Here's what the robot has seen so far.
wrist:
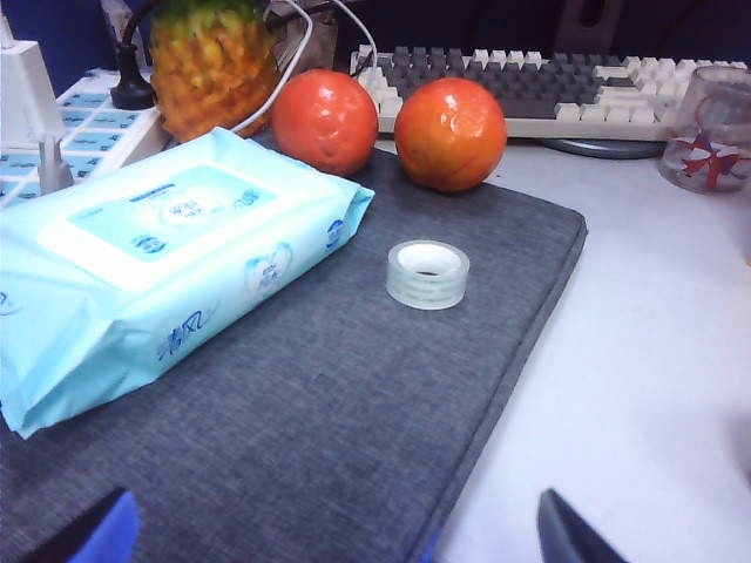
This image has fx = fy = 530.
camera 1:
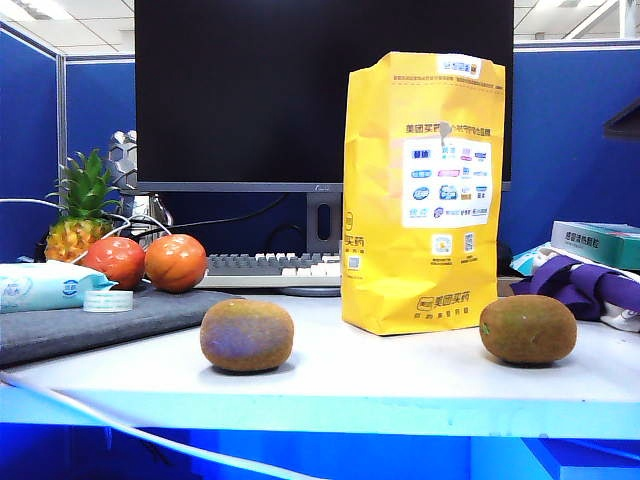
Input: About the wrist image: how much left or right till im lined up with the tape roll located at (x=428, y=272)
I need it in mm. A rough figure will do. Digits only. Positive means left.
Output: -31
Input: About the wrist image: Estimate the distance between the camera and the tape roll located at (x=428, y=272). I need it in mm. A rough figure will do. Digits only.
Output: 293
